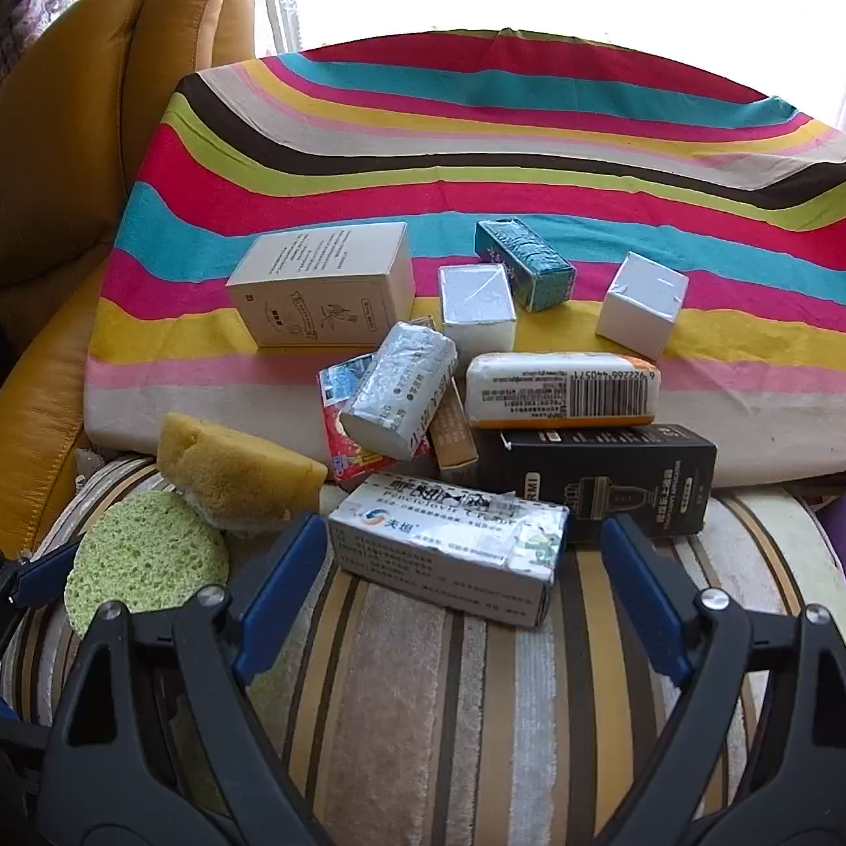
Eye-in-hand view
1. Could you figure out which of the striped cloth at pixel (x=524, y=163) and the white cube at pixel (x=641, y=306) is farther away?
striped cloth
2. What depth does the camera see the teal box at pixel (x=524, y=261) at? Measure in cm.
21.1
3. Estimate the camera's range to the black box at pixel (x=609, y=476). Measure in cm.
13.2
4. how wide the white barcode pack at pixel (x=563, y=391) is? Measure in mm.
27
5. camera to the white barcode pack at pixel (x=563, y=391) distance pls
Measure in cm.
14.2
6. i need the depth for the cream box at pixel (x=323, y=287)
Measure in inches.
7.1
